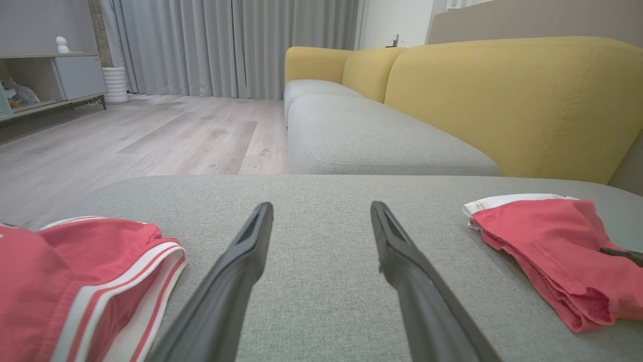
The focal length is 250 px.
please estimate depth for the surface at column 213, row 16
2.9 metres

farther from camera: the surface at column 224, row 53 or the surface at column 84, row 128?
the surface at column 224, row 53

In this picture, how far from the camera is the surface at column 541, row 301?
0.2 metres

